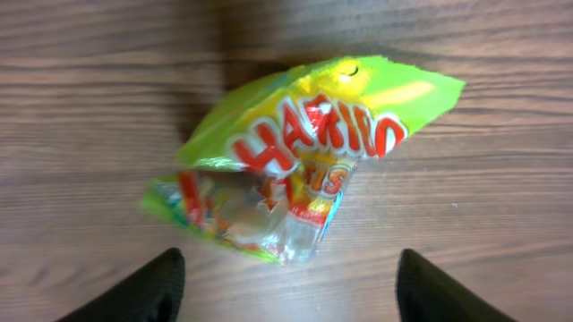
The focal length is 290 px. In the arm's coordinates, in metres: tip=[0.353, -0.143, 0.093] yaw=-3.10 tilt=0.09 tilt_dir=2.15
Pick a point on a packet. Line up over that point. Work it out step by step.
Packet: pixel (323, 115)
Going straight down, the gripper lands at: (282, 198)
Error right in the picture ≈ 0.017 m
Error up in the picture ≈ 0.033 m
Picture right, in the arm's axes = (cos(yaw), sin(yaw)) = (cos(-3.10), sin(-3.10)) = (-0.999, -0.042)
Picture up, in the arm's axes = (-sin(yaw), cos(yaw)) = (0.042, -0.999)
Move = error right · picture right + error up · picture up = 0.017 · (-0.999, -0.042) + 0.033 · (0.042, -0.999) = (-0.016, -0.034) m
Goal = tip + move = (0.353, -0.143) + (-0.016, -0.034) = (0.337, -0.177) m
Distance to move = √((-0.016)² + (-0.034)²) = 0.038 m
Already lined up (within 0.02 m)? 0.038 ≥ 0.02, so no
